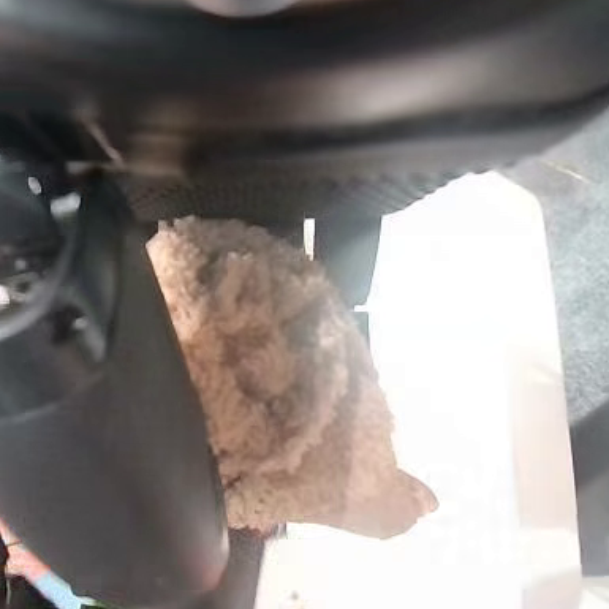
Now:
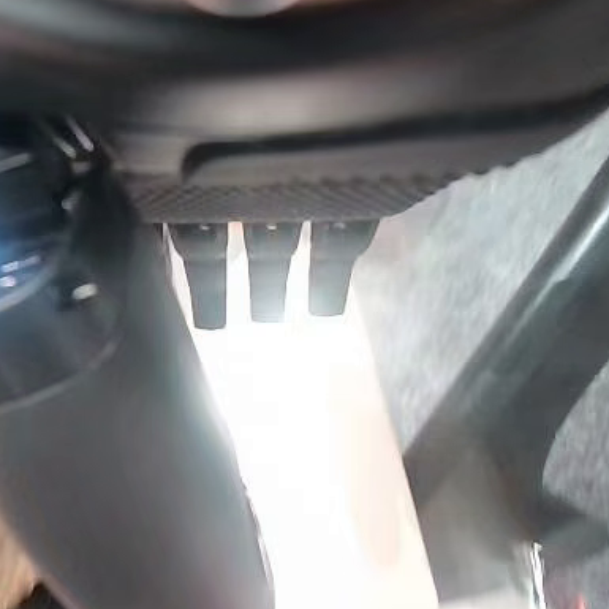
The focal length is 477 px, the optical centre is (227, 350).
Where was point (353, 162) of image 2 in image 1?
on the gripper
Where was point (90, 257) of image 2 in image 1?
on the gripper
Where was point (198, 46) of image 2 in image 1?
on the gripper
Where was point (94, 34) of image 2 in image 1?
on the gripper
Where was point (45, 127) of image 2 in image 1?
on the gripper
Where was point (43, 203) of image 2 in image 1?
on the gripper
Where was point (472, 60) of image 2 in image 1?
on the gripper
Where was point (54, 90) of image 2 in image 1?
on the gripper
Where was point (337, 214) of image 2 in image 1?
on the gripper
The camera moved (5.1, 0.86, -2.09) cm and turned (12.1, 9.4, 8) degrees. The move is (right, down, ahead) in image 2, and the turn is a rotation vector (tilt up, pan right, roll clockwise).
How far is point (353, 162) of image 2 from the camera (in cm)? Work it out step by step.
In image 1: it moves with the camera, so can't triangulate
Depth: about 6.3 cm
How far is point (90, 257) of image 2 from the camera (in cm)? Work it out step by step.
In image 1: it moves with the camera, so can't triangulate
Depth: about 6.2 cm
